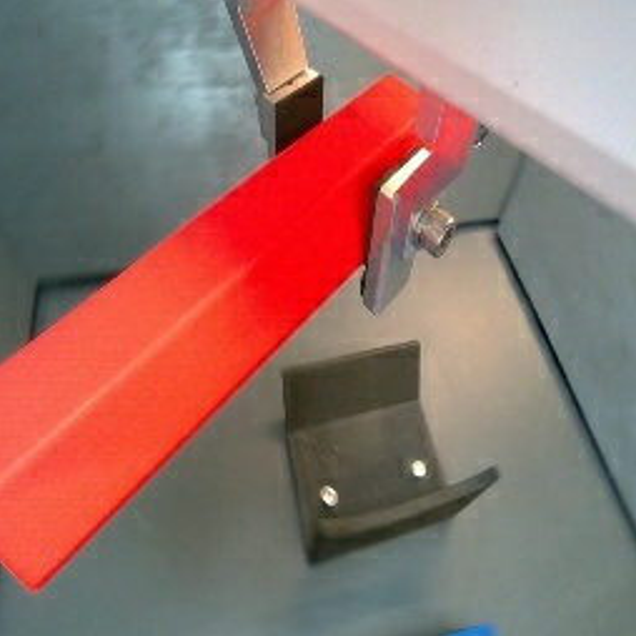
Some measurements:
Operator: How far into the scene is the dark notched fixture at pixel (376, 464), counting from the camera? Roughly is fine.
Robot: 32cm.
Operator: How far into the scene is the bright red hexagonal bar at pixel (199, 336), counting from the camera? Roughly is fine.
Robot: 10cm.
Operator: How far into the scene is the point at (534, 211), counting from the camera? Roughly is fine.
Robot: 44cm.
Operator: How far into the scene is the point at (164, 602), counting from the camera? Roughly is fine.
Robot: 26cm.
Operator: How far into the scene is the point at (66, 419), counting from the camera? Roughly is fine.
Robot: 8cm.
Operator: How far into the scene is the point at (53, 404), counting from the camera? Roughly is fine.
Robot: 9cm.
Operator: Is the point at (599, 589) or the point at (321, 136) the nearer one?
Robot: The point at (321, 136).
